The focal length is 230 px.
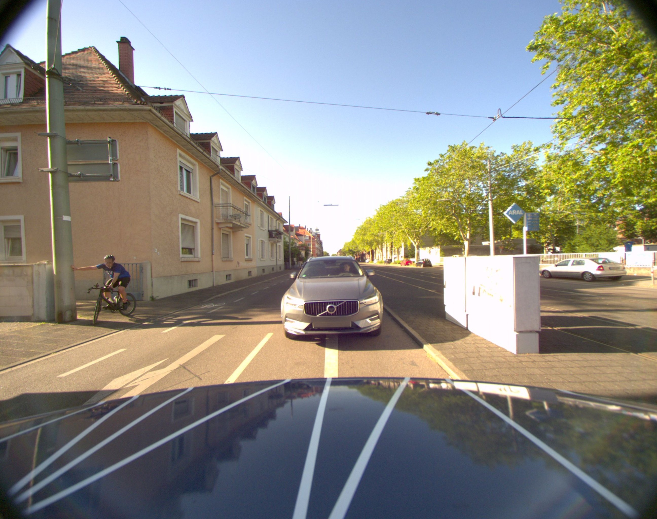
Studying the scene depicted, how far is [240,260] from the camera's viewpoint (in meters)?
18.4

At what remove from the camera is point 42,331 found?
5.59m

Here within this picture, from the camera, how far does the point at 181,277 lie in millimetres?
11138

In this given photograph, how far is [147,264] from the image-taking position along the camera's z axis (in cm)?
921

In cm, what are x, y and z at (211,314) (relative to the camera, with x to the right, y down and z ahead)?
(-397, 175, 773)

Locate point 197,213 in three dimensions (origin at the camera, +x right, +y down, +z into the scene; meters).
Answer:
(-7.19, -2.65, 12.54)

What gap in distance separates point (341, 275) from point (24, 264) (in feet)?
41.9

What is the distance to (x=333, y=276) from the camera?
285 inches

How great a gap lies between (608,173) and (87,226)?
82.8 ft

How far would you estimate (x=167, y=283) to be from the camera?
10.1 metres

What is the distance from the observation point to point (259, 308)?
331 inches

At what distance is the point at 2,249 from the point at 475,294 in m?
16.9

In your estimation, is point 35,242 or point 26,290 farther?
point 35,242

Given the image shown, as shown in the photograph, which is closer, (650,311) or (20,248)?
(650,311)

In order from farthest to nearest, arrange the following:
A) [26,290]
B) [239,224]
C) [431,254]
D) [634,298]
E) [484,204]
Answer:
[431,254], [484,204], [239,224], [634,298], [26,290]

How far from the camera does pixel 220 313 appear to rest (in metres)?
7.89

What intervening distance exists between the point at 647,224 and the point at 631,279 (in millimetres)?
38257

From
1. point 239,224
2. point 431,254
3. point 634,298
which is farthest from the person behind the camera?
point 431,254

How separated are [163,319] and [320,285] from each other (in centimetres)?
554

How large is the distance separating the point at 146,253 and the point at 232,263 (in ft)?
24.7

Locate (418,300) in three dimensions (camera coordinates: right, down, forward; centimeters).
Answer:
(322, 139, 838)

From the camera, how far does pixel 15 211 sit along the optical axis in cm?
920

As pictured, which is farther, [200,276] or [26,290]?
[200,276]
